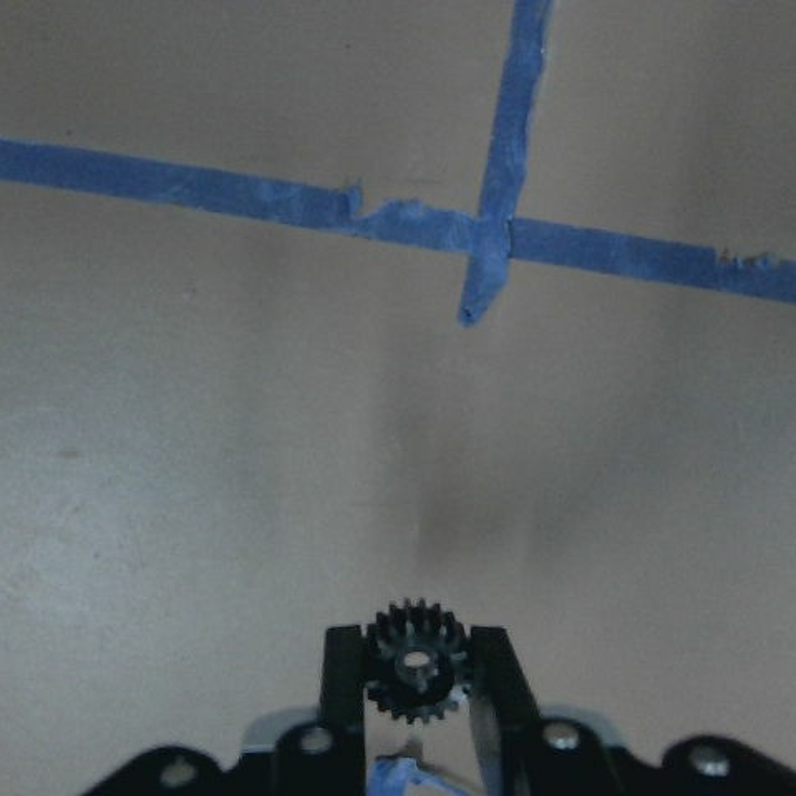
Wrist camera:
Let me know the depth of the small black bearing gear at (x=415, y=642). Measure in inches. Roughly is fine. approx. 6 in
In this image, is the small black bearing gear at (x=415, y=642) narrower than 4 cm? yes
